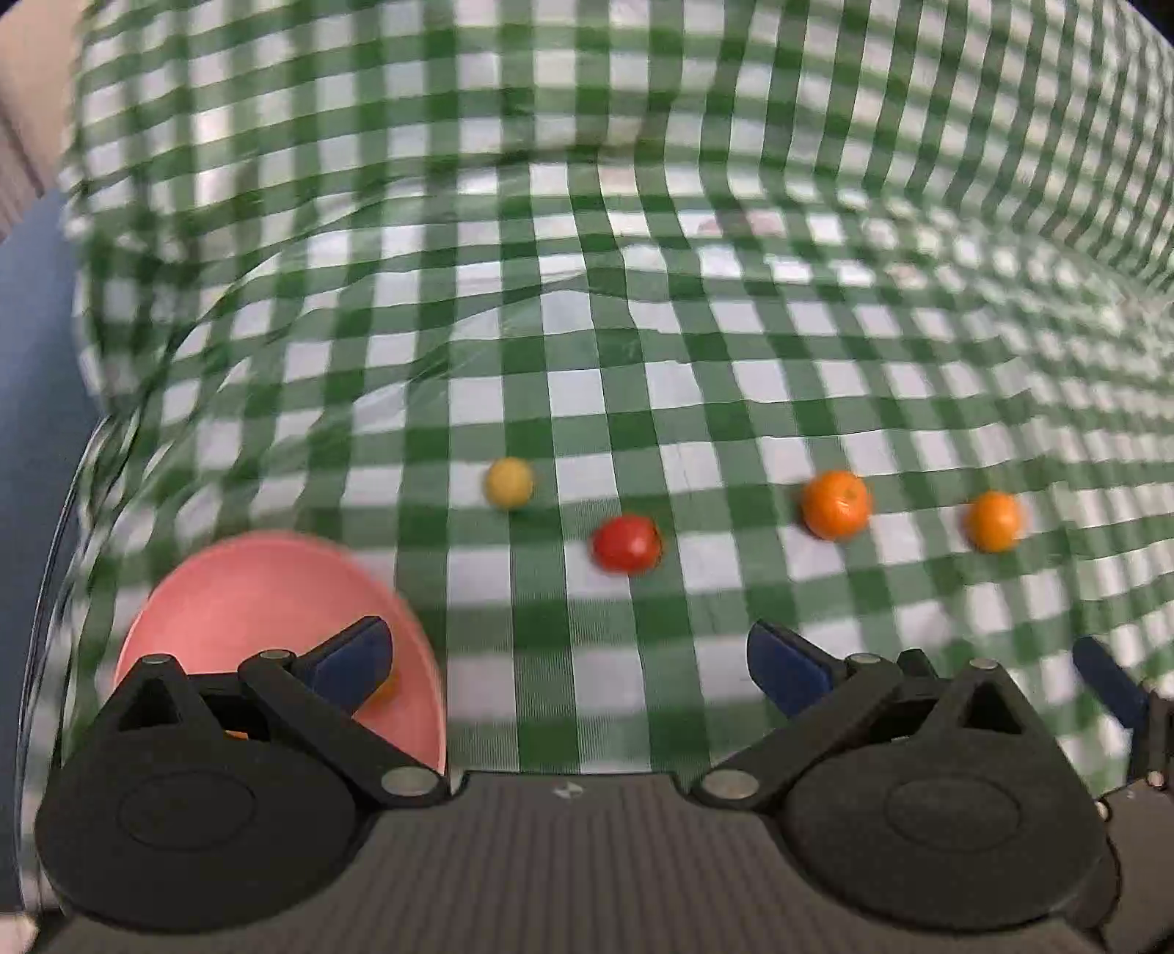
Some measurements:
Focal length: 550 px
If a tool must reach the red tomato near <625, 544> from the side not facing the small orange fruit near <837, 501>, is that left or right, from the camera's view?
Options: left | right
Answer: left
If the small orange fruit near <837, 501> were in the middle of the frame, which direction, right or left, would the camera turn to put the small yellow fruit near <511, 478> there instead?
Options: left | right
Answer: left
